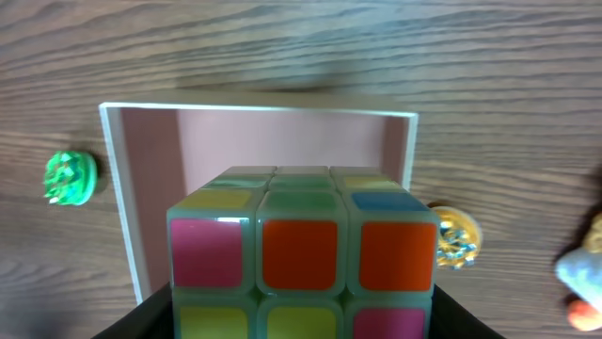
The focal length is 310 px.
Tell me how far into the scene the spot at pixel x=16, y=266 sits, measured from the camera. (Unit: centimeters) Around 36.6 centimeters
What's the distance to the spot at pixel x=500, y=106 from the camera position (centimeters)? Around 24.6 centimeters
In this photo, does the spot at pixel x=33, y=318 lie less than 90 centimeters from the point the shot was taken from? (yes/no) Yes
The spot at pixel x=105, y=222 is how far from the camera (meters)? Around 0.330 meters
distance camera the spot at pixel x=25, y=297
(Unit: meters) Around 0.380 meters
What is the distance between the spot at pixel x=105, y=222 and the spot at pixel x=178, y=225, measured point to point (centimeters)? Around 33.0 centimeters
